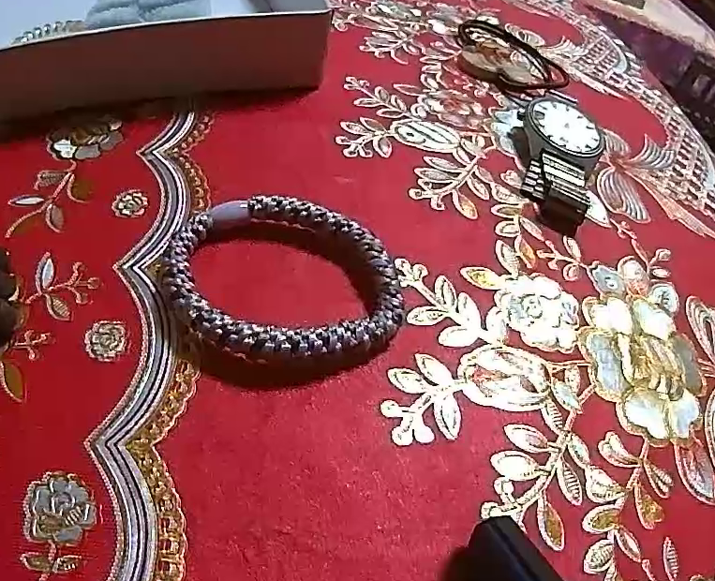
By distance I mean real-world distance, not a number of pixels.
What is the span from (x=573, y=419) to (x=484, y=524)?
0.048 m

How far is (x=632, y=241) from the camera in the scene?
0.661 feet

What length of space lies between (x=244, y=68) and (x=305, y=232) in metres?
0.080

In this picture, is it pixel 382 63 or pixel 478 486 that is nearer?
pixel 478 486

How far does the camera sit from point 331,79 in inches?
9.07

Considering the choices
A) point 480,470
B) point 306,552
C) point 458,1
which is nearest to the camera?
point 306,552

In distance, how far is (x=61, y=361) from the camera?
0.125m

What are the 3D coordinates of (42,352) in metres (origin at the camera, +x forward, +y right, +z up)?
(0.125, -0.076, -0.014)

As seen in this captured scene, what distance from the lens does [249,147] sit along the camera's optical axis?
0.623 feet

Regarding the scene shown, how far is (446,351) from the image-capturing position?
5.90 inches

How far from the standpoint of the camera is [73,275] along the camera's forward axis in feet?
0.467

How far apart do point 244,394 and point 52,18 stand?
0.771 feet

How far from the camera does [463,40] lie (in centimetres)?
28.1

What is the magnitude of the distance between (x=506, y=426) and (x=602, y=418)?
32 millimetres

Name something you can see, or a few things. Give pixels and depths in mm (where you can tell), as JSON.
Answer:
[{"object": "wristwatch", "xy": [561, 148], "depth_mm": 211}, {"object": "grey braided bracelet", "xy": [284, 283]}]

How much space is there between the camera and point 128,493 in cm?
10.9

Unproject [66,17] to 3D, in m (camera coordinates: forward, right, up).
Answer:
(0.244, -0.137, 0.145)

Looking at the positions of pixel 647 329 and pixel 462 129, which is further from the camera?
pixel 462 129
